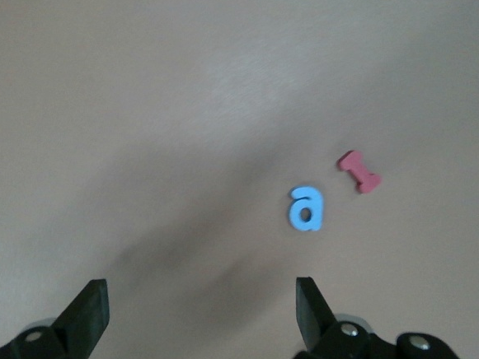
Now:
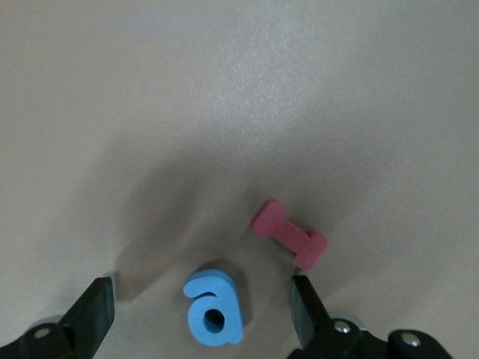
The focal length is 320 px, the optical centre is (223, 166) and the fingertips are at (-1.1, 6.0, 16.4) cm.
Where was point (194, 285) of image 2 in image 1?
[298, 191]
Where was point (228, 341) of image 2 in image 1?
[312, 228]
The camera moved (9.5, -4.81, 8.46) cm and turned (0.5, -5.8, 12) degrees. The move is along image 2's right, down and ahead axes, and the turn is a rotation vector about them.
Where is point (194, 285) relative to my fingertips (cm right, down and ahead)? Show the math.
Same point in image 1: (298, 191)
Lens distortion: small
Corrected for the turn = (298, 191) rotated by (-0.5, 5.8, -12) degrees = (337, 174)
Shift in x = 337 - 194 = 143 px
Pixels from centre = 337 - 223 = 114 px
Depth = (focal length × move right - pixels from centre × move ahead) / shift = (320 × 9.5 - 114 × 8.46) / 143 = (3040 - 964.44) / 143 = 2075.56 / 143 = 14.5 cm
Right of the camera = (x - centre x) × depth / focal length = (194 - 223) × 14.5 / 320 = -1.3 cm
Down from the camera = (y - centre y) × depth / focal length = (285 - 166) × 14.5 / 320 = 5.4 cm
Offset = (right, down, depth) - fingertips = (-1.3, 5.4, 14.5) - (-1.1, 6.0, 16.4) = (-0.2, -0.6, -1.9) cm
Would the fingertips close on that exact spot? yes
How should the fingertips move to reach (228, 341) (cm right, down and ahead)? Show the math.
Same point in image 1: (312, 228)
Lens distortion: small
Corrected for the turn = (312, 228) rotated by (-0.5, 5.8, -12) degrees = (360, 209)
Shift in x = 360 - 228 = 132 px
Pixels from centre = 360 - 223 = 137 px
Depth = (focal length × move right - pixels from centre × move ahead) / shift = (320 × 9.5 - 137 × 8.46) / 132 = (3040 - 1159.02) / 132 = 1880.98 / 132 = 14.2 cm
Right of the camera = (x - centre x) × depth / focal length = (228 - 223) × 14.2 / 320 = 0.2 cm
Down from the camera = (y - centre y) × depth / focal length = (341 - 166) × 14.2 / 320 = 7.8 cm
Offset = (right, down, depth) - fingertips = (0.2, 7.8, 14.2) - (-1.1, 6.0, 16.4) = (1.3, 1.8, -2.2) cm
Would the fingertips close on that exact spot? maybe
